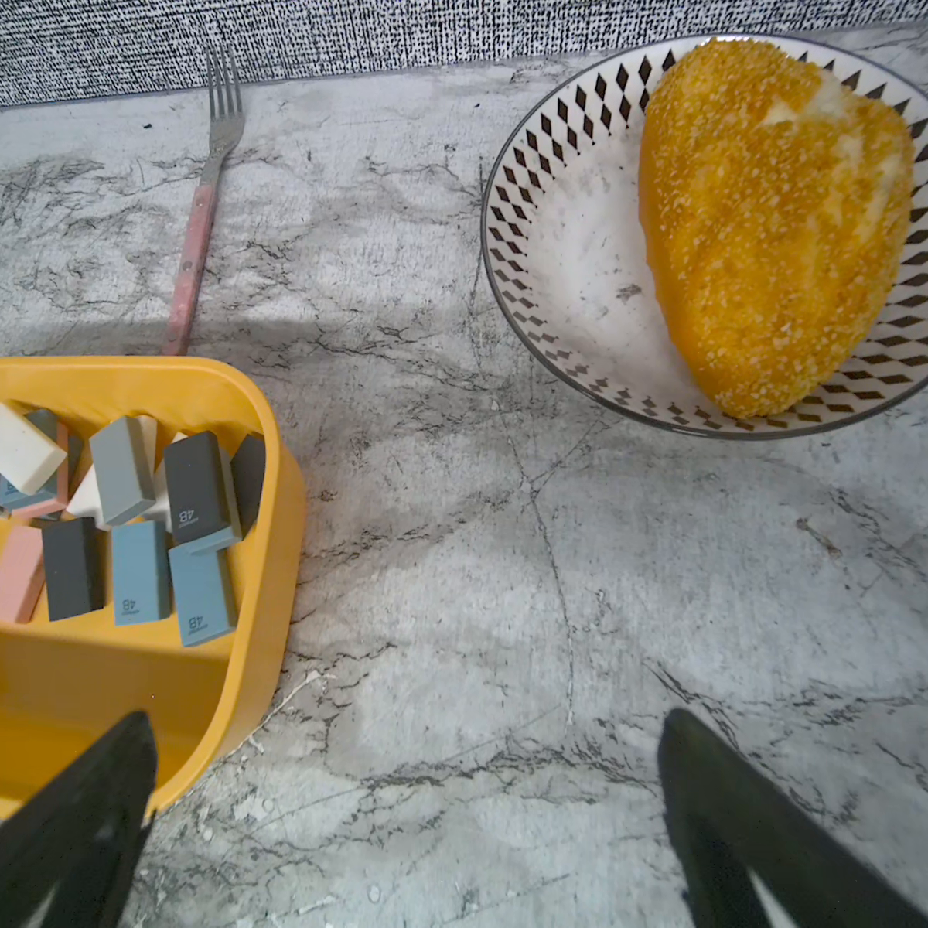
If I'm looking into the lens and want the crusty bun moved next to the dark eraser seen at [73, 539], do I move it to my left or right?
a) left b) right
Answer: b
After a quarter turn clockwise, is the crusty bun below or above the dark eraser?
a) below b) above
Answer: a
